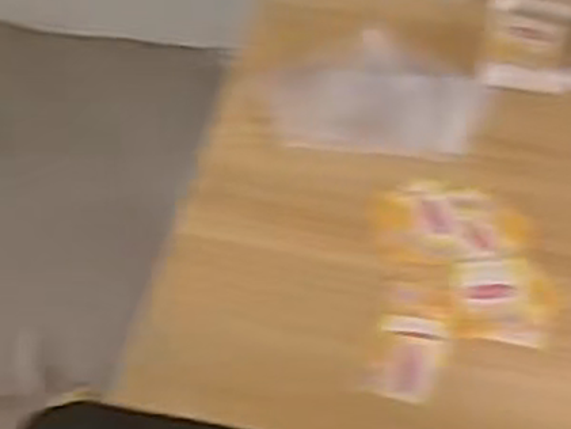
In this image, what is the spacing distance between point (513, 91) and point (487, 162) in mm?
58

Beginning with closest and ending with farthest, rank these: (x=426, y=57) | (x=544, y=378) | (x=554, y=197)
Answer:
1. (x=544, y=378)
2. (x=554, y=197)
3. (x=426, y=57)

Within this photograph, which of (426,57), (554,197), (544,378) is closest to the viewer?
(544,378)

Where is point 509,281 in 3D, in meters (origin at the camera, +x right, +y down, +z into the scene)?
(0.134, 0.040, 0.567)

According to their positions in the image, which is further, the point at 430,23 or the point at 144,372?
the point at 430,23

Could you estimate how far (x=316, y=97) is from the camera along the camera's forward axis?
0.65 metres

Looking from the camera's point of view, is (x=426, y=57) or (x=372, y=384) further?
(x=426, y=57)

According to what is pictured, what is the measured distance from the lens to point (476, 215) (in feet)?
1.97

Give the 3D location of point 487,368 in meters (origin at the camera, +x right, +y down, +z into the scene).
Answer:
(0.115, 0.088, 0.545)

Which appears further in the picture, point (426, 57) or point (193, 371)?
point (426, 57)

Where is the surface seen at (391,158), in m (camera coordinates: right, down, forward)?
(0.070, -0.037, 0.629)

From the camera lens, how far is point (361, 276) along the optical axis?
1.913ft

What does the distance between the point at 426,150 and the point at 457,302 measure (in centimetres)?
11.5

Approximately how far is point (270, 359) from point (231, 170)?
132 mm

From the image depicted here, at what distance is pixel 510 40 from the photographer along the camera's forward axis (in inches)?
25.83

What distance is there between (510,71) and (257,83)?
0.571 ft

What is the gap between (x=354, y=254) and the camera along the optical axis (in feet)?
1.94

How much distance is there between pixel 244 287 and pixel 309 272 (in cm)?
4.0

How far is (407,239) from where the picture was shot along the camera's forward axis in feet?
1.95

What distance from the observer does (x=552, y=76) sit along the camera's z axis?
2.099 feet

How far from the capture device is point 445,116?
0.64 metres

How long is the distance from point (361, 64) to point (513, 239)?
0.17 m

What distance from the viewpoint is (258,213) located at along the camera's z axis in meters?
0.61
